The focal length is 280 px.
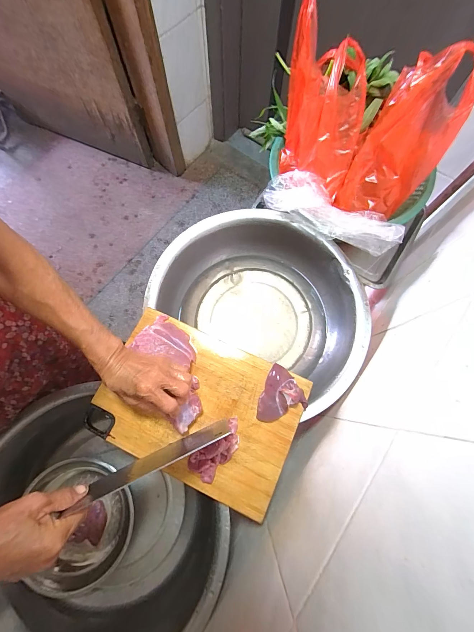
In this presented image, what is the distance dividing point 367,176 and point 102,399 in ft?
2.14

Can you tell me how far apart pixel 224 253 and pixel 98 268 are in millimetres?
858

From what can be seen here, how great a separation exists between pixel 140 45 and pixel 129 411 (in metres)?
1.21

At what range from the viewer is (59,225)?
1.34 metres

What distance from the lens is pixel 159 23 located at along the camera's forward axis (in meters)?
1.20

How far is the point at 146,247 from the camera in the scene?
128.0 cm

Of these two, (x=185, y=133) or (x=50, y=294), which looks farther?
(x=185, y=133)

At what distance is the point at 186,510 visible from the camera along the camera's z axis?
1.735 ft

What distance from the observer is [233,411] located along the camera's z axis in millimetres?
461

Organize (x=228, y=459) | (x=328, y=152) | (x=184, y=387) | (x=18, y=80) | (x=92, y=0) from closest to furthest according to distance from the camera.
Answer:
(x=184, y=387)
(x=228, y=459)
(x=328, y=152)
(x=92, y=0)
(x=18, y=80)

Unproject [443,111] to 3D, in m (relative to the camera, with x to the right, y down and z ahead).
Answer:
(0.344, -0.340, 0.460)

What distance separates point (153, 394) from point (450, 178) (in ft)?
3.10

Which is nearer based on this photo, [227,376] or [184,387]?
[184,387]

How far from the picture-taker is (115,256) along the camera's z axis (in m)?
1.29

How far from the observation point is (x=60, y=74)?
113.5cm

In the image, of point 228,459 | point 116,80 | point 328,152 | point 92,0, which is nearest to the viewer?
point 228,459

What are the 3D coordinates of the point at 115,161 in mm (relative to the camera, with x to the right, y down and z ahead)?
(-634, -806, 1439)

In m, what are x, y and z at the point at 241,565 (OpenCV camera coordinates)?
(0.007, 0.387, 0.428)

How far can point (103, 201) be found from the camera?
1.37m

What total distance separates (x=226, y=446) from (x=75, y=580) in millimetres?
359

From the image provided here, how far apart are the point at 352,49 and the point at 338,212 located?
1.001ft

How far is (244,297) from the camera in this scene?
2.163ft

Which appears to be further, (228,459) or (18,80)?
(18,80)
